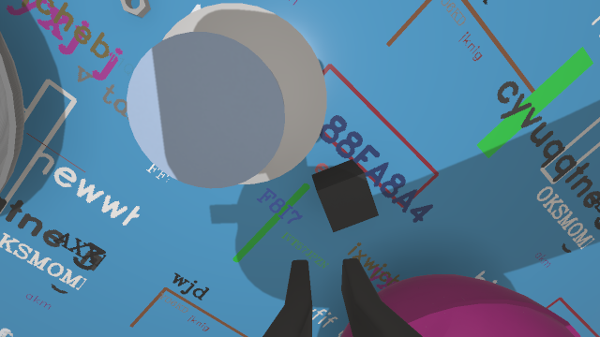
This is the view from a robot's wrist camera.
So how far away from us is the bottle at (228, 97) in this picture? No need to be exact. Answer: Roughly 5 cm from the viewpoint.
What's the length of the vector from the bottle at (228, 97) to the nut at (138, 10)? No need to be exact. Answer: Somewhere around 15 cm.
Would you say the block at (345, 195) sits under 30 cm away from the camera? Write 1 for yes and 0 for no. Answer: 1
